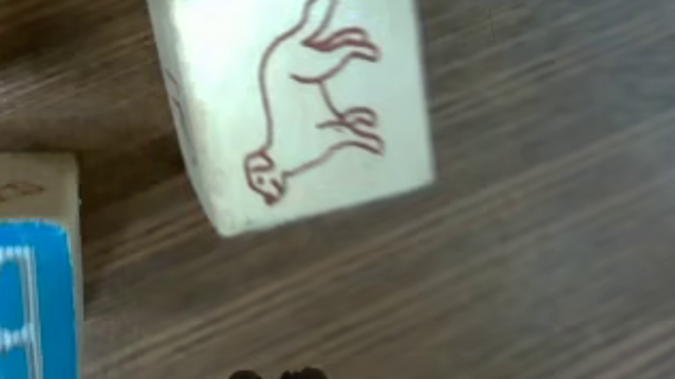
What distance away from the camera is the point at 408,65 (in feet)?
0.281

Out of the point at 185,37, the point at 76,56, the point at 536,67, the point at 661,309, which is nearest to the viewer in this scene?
the point at 185,37

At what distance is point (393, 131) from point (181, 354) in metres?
0.061

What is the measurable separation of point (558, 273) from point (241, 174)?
8.4 centimetres

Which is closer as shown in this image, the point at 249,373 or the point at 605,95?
the point at 249,373

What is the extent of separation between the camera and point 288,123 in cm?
8.3

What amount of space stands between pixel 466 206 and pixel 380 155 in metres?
0.047

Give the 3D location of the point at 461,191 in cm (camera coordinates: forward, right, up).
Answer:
(13.0, 2.2, 0.0)

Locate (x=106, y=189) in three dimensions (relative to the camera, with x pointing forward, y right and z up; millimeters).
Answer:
(108, -37, 0)

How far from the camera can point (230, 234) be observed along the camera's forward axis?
0.280ft

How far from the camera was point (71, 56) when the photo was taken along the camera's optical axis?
100 millimetres

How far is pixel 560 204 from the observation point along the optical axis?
13.8cm

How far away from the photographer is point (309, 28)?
0.080 meters

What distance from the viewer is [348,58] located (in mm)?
83

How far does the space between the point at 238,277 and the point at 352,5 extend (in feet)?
0.189

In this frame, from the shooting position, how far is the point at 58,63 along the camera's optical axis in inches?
3.93

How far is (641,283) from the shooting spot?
15.2 cm

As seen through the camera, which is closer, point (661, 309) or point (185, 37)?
point (185, 37)

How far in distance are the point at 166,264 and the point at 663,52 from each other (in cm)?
10.0

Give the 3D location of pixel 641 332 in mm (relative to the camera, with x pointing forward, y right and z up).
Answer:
(156, 65, -31)

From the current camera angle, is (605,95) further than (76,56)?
Yes

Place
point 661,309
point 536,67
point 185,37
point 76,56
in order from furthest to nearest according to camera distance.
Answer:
point 661,309
point 536,67
point 76,56
point 185,37

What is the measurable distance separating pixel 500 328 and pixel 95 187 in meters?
0.084
